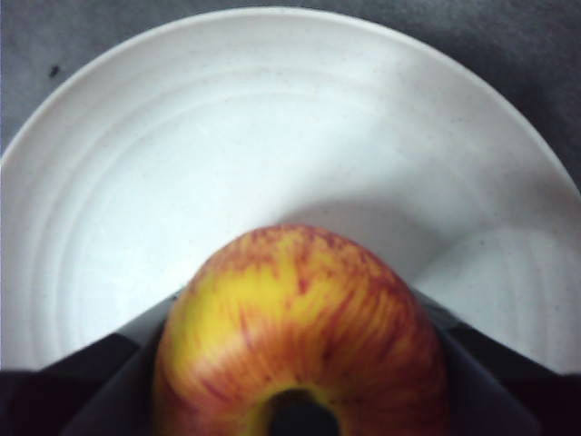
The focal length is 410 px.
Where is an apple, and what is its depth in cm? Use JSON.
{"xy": [295, 313], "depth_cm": 7.7}
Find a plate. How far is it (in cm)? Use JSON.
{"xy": [222, 124], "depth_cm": 13.5}
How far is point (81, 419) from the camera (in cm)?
7.2
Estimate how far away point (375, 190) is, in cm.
13.0
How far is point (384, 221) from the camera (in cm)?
13.3
